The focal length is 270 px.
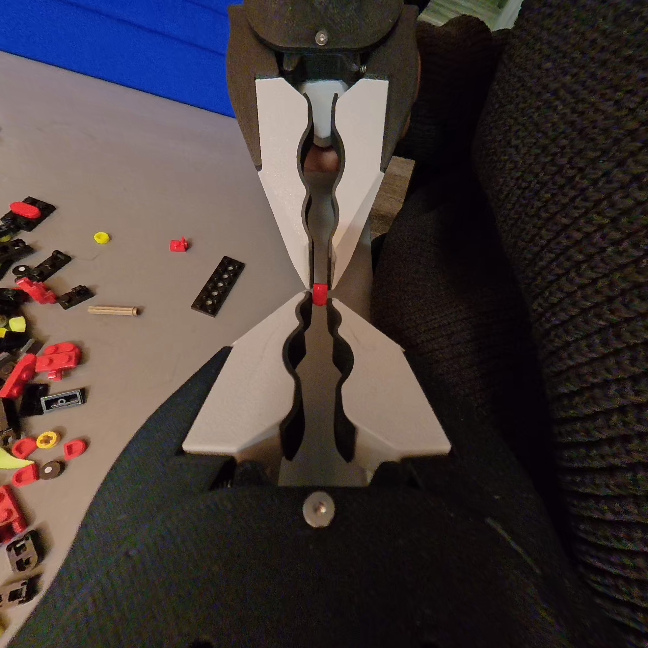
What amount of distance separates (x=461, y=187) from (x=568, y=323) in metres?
0.155

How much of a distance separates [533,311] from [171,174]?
0.876ft

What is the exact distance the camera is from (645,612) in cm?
6.8

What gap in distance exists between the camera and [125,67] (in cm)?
24.1

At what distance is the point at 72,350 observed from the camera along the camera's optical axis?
14.8 cm

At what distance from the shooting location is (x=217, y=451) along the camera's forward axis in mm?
64

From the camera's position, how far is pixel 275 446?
0.222 feet

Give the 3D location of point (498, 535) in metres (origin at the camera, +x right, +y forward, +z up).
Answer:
(0.031, 0.048, -0.037)

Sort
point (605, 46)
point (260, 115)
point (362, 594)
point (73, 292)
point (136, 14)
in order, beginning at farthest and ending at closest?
point (136, 14)
point (73, 292)
point (260, 115)
point (605, 46)
point (362, 594)

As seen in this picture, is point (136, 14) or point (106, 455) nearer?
point (106, 455)

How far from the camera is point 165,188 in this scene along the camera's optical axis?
21.8 centimetres

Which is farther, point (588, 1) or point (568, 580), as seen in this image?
point (588, 1)

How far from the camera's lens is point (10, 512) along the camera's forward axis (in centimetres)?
11.6

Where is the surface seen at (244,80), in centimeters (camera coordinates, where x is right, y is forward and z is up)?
(-3.8, 13.0, 11.6)

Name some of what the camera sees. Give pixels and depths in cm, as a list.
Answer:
- small red clip plate [179,244]: 19.3 cm
- black studded plate [218,286]: 18.9 cm
- tan axle pin [114,311]: 16.2 cm
- dark knitted sleeve [561,280]: 9.8 cm
- grey tabletop [147,168]: 22.1 cm
- yellow round stud [101,237]: 18.4 cm

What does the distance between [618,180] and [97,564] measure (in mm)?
161

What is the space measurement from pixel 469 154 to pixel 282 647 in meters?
0.317

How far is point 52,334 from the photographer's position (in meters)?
0.153
